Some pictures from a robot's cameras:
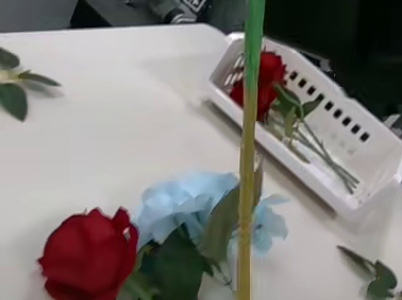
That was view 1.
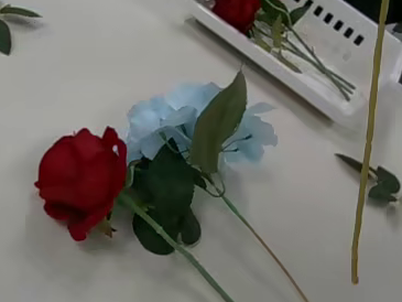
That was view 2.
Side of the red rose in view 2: left.
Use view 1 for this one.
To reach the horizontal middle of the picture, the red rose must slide right.
